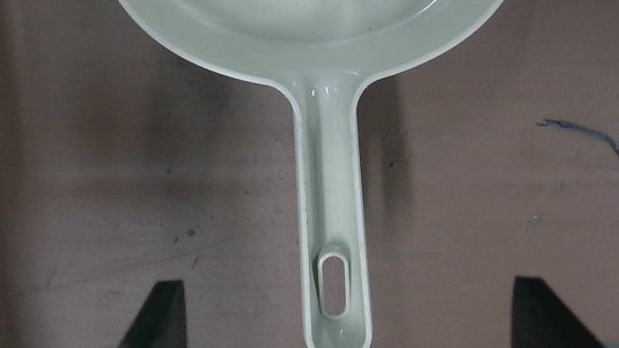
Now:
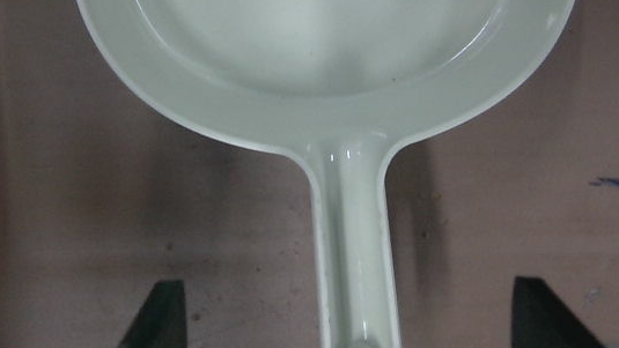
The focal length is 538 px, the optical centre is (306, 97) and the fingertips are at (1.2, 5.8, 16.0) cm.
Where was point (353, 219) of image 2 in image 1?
[329, 142]
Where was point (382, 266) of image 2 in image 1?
[352, 180]
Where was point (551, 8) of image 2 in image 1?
out of view
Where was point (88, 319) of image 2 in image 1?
[95, 233]
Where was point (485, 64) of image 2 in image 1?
[447, 15]
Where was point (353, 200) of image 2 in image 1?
[329, 126]
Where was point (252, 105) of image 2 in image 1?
[245, 47]
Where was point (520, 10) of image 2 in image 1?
out of view
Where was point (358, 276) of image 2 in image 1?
[331, 189]
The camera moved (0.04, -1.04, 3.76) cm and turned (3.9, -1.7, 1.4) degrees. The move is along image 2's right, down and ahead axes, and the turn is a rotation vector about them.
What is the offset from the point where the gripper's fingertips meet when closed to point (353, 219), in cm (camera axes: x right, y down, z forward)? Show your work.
Match in image 1: (329, 142)
Lens distortion: small
With the camera's turn undone = (329, 142) rotated by (-3.9, 1.7, -1.4) degrees = (347, 178)
Parallax in y = 178 − 219 = -41 px
Pixels from centre = 178 − 97 = 81 px
Depth = (focal length × move down − pixels from centre × move ahead) ÷ parallax = (538 × (-1.04) − 81 × 3.76) ÷ (-41) = (-559.52 − 304.56) ÷ (-41) = -864.08 ÷ (-41) = 21.1 cm
Right of the camera = (x − centre x) × depth ÷ focal length = (353 − 306) × 21.1 ÷ 538 = 1.8 cm
Down from the camera = (y − centre y) × depth ÷ focal length = (219 − 97) × 21.1 ÷ 538 = 4.8 cm
Offset = (right, down, depth) − fingertips = (1.8, 4.8, 21.1) − (1.2, 5.8, 16.0) = (0.6, -1.0, 5.1) cm
Between the fingers? no
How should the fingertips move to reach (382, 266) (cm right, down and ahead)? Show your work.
Match in image 1: (352, 180)
Lens distortion: small
With the camera's turn undone = (352, 180) rotated by (-3.9, 1.7, -1.4) degrees = (371, 217)
Parallax in y = 217 − 266 = -49 px
Pixels from centre = 217 − 97 = 120 px
Depth = (focal length × move down − pixels from centre × move ahead) ÷ parallax = (538 × (-1.04) − 120 × 3.76) ÷ (-49) = (-559.52 − 451.2) ÷ (-49) = -1010.72 ÷ (-49) = 20.6 cm
Right of the camera = (x − centre x) × depth ÷ focal length = (382 − 306) × 20.6 ÷ 538 = 2.9 cm
Down from the camera = (y − centre y) × depth ÷ focal length = (266 − 97) × 20.6 ÷ 538 = 6.5 cm
Offset = (right, down, depth) − fingertips = (2.9, 6.5, 20.6) − (1.2, 5.8, 16.0) = (1.7, 0.7, 4.6) cm
Between the fingers? no
